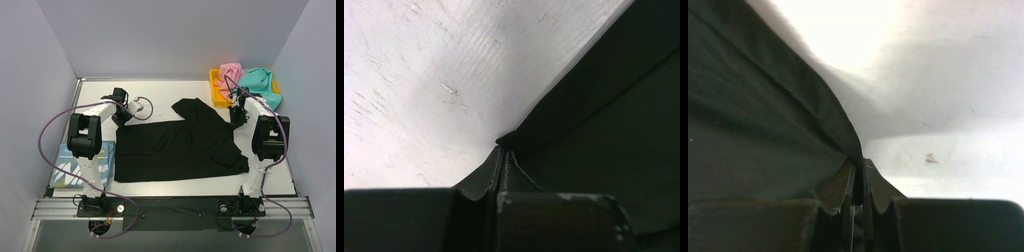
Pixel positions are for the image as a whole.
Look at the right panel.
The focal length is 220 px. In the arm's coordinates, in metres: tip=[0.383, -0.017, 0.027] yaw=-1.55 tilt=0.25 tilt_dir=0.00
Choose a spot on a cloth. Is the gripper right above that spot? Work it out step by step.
Cloth: at (751, 113)
Spot straight below the gripper: (858, 144)
Error right in the image ≈ -0.075 m
Error up in the image ≈ 0.025 m
Image right, in the arm's axes = (cos(yaw), sin(yaw)) = (cos(-1.55), sin(-1.55)) = (0.021, -1.000)
Image up, in the arm's axes = (-sin(yaw), cos(yaw)) = (1.000, 0.021)
Move = error right × image right + error up × image up = -0.075 × (0.021, -1.000) + 0.025 × (1.000, 0.021) = (0.023, 0.076) m
Goal = tip + move = (0.383, -0.017) + (0.023, 0.076) = (0.406, 0.059) m
Length of the move = √(0.023² + 0.076²) = 0.079 m
Lined up (within 0.02 m)? 0.079 ≥ 0.02, so no
